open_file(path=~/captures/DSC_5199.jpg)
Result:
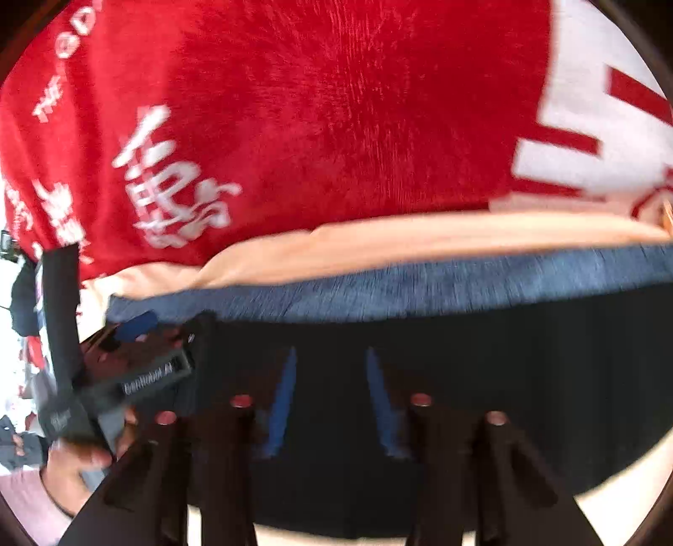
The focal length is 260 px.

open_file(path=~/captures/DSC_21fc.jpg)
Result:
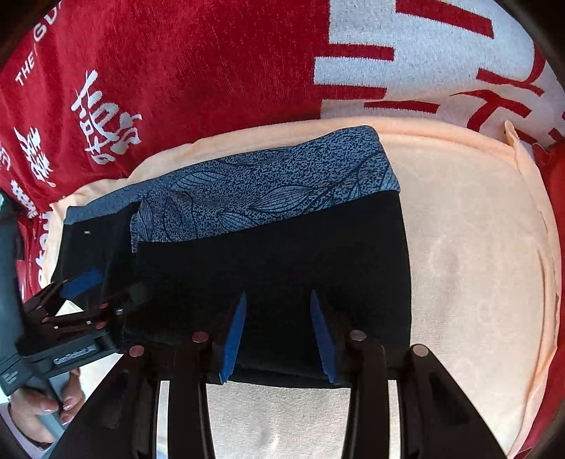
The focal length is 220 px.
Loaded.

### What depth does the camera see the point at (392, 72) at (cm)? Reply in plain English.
It's 11.5 centimetres away.

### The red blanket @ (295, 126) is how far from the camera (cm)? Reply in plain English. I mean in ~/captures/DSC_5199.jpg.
12.5 centimetres, roughly.

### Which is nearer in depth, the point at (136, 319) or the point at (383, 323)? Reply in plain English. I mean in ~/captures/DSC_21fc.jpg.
The point at (383, 323) sits closer.

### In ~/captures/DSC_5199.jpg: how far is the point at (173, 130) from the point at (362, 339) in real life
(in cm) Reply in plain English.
About 19.5 centimetres.

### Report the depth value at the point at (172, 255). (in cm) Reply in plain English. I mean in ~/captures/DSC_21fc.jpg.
Roughly 16.8 centimetres from the viewpoint.

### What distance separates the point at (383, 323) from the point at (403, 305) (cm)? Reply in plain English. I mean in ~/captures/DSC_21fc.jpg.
approx 1.7 centimetres

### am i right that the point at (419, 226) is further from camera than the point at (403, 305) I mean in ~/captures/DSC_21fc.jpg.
yes

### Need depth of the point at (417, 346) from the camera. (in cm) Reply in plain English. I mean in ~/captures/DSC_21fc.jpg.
I'd estimate 6.5 centimetres.

